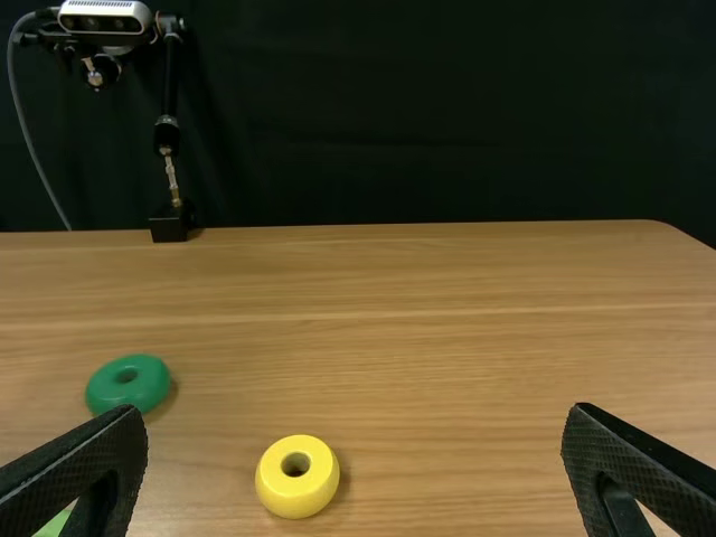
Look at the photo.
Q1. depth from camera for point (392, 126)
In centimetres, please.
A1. It's 68.1 centimetres away.

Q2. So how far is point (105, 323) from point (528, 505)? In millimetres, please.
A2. Estimated: 391 millimetres.

